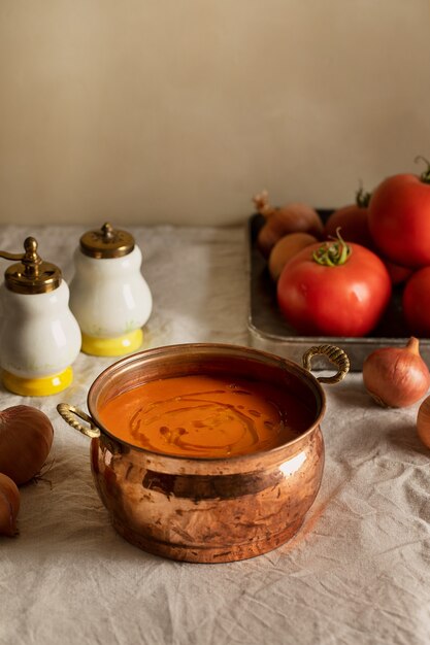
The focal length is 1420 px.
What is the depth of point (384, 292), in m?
1.230
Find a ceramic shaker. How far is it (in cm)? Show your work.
Location: (109, 293)
Opposite edges: (105, 224), (113, 355)
Apparent span = √((113 − 105)² + (355 − 224)²) = 131 px
True span ≈ 11.3 cm
Distance from the camera = focal length × true span / apparent span = 1420 × 11.3 / 131 = 122.5 cm
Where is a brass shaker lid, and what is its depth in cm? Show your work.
Location: (106, 242)
Opposite edges: (80, 243), (133, 242)
Apparent span = √((133 − 80)² + (243 − 242)²) = 53 px
True span ≈ 4.5 cm
Distance from the camera = focal length × true span / apparent span = 1420 × 4.5 / 53 = 120.6 cm
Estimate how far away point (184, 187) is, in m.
1.497
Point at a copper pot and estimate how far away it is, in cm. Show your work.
Location: (198, 483)
Opposite edges: (95, 483), (322, 440)
Apparent span = √((322 − 95)² + (483 − 440)²) = 231 px
True span ≈ 15.7 cm
Distance from the camera = focal length × true span / apparent span = 1420 × 15.7 / 231 = 96.5 cm
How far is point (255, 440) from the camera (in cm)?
98.1
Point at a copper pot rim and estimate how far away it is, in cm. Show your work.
Location: (208, 348)
Opposite edges: (89, 394), (326, 400)
Apparent span = √((326 − 89)² + (400 − 394)²) = 237 px
True span ≈ 17.2 cm
Distance from the camera = focal length × true span / apparent span = 1420 × 17.2 / 237 = 103.1 cm
